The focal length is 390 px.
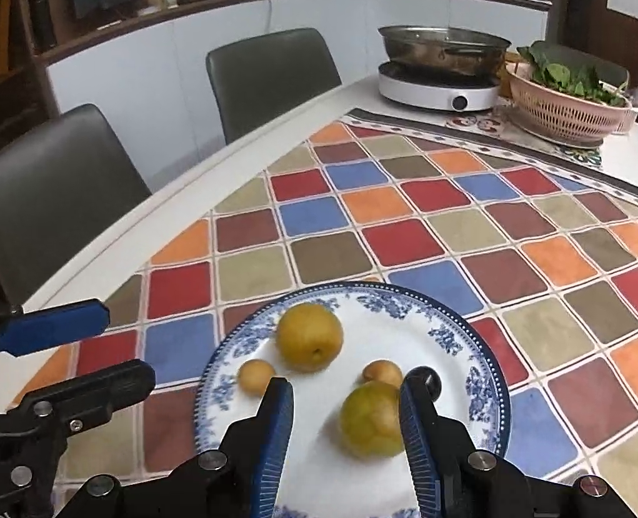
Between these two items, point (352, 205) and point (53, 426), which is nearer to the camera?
point (53, 426)

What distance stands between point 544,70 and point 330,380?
28.08 inches

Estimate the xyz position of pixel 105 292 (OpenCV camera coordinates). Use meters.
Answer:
(-0.229, 0.032, 0.366)

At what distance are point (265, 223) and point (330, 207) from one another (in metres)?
0.076

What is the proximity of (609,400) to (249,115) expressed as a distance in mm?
820

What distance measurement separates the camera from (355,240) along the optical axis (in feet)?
1.285

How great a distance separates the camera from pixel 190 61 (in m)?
0.997

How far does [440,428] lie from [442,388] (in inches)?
6.95

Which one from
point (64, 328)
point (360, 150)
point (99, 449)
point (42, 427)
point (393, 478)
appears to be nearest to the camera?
point (42, 427)

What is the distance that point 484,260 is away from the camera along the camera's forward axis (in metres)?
0.354

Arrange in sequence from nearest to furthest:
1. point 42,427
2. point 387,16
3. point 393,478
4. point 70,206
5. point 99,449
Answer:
point 42,427
point 393,478
point 99,449
point 70,206
point 387,16

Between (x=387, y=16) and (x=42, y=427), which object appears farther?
(x=387, y=16)

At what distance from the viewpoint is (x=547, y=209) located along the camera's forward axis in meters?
0.415

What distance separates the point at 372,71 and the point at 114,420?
6.528ft

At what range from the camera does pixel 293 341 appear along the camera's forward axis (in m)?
0.256

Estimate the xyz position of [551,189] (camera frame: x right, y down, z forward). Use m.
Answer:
(0.313, -0.101, 0.451)

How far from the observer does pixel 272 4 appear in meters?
1.158

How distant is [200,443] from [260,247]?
0.218m

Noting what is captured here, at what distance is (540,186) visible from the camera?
1.496ft

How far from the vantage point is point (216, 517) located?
2.44 inches

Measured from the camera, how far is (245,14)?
108.6 centimetres

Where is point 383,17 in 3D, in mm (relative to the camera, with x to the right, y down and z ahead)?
(297, -1219, 1640)
